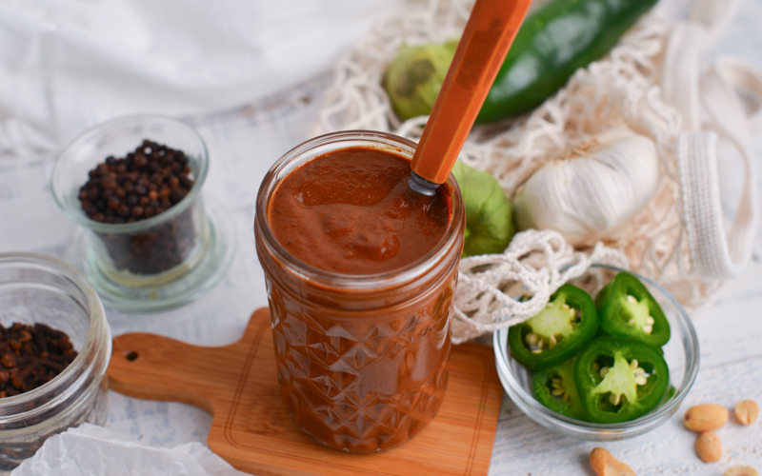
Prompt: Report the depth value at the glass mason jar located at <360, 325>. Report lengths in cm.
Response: That's 30.8 cm.

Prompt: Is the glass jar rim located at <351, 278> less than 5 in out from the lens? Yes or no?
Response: No

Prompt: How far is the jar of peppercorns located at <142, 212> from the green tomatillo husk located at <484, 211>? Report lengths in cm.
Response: Around 15.2 cm, point to point.

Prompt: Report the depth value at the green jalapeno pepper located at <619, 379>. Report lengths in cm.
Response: 35.5 cm or so.

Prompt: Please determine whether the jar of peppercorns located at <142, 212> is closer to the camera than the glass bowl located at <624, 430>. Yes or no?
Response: No

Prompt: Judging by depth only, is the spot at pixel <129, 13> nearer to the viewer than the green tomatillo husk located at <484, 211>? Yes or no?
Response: No

